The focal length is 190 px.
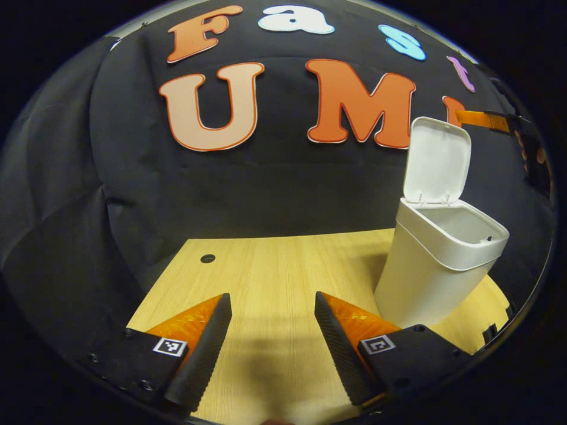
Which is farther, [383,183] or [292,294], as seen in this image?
[383,183]

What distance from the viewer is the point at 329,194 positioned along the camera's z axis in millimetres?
588

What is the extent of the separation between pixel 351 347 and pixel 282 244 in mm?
577

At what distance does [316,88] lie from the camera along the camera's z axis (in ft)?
1.353

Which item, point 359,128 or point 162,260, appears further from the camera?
point 162,260

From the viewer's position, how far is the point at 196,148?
469 millimetres

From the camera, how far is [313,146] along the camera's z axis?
50.5cm

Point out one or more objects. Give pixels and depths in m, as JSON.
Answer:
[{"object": "white desktop bin", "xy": [424, 277], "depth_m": 0.218}, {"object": "light wooden table", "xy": [270, 259], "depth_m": 0.568}]

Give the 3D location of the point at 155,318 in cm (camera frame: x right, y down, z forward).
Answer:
(-30.3, 28.9, 30.6)

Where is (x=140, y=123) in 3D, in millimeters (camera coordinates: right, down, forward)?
(-428, -319, 394)

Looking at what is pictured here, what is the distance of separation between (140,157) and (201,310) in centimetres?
57.6

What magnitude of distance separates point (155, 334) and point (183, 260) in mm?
573

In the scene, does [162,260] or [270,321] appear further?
[162,260]

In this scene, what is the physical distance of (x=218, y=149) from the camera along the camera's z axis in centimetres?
47.7

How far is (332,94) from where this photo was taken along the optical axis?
1.373ft

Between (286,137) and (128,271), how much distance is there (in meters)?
0.717

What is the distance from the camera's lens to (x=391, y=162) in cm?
53.4

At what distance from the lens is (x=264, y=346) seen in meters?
0.275
